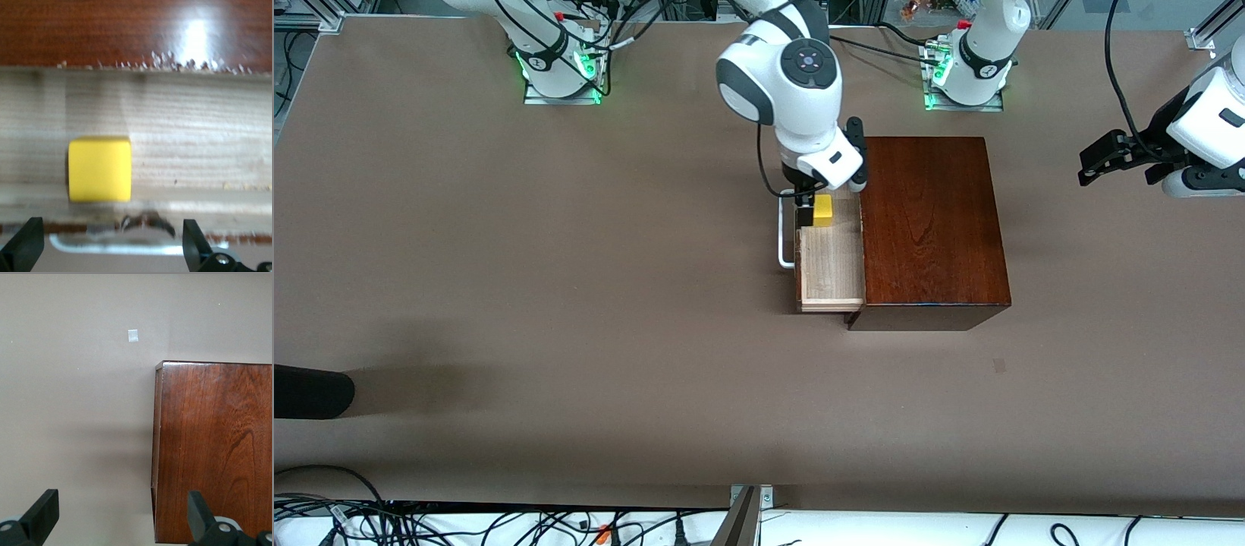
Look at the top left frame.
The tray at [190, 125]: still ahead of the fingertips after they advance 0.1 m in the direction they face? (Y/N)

N

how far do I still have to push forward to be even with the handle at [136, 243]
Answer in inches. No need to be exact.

2 in

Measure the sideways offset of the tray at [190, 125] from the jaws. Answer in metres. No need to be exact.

Right by 0.07 m

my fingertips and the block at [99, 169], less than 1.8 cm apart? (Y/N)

N

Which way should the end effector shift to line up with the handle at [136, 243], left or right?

Right

